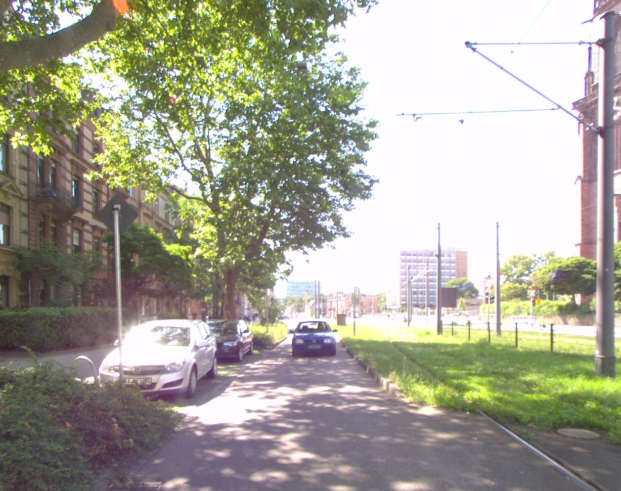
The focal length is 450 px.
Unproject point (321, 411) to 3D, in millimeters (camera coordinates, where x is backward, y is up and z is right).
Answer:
(-7446, -2872, 160)

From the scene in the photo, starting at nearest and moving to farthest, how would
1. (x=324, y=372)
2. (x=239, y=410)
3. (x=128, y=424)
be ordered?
(x=128, y=424) → (x=239, y=410) → (x=324, y=372)

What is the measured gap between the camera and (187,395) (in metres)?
8.02

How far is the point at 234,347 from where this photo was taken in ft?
48.4

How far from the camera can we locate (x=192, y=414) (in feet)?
24.3

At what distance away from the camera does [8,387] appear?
15.8 feet

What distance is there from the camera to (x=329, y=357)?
687 inches

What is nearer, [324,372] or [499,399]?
[499,399]

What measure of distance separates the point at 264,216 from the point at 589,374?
51.4ft

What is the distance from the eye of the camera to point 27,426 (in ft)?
12.6

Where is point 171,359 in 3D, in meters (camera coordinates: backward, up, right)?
(-8.26, -2.16, -2.68)

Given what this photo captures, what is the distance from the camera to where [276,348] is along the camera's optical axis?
899 inches

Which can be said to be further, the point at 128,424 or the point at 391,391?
the point at 391,391

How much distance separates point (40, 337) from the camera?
15.4 m

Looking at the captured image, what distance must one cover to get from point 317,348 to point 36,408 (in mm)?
13441

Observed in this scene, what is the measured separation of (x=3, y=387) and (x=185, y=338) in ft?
16.7

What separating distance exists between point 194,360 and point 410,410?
14.0ft

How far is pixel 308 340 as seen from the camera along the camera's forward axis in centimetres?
1680

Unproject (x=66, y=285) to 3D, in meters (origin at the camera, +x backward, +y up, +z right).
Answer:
(-28.48, -2.61, -15.83)

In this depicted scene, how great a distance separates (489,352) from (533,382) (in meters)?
8.35

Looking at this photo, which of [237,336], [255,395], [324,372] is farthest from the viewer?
[237,336]

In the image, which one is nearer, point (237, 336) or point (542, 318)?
point (237, 336)

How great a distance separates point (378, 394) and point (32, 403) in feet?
21.2
